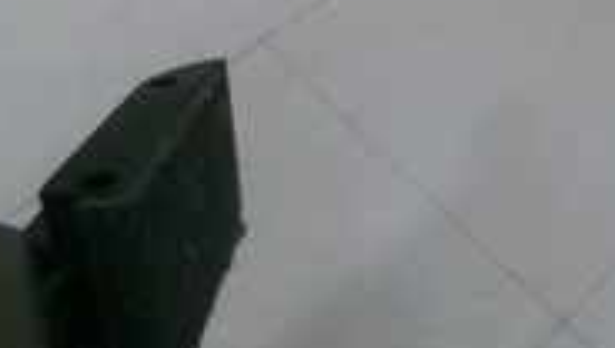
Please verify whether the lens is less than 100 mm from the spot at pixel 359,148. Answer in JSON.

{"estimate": false}

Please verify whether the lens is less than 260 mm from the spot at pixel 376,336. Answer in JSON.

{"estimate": true}

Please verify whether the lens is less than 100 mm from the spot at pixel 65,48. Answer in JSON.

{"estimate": false}

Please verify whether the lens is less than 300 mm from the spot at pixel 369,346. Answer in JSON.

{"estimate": true}

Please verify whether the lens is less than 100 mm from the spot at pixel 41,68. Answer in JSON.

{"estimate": false}

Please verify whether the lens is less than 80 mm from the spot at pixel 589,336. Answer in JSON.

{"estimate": false}

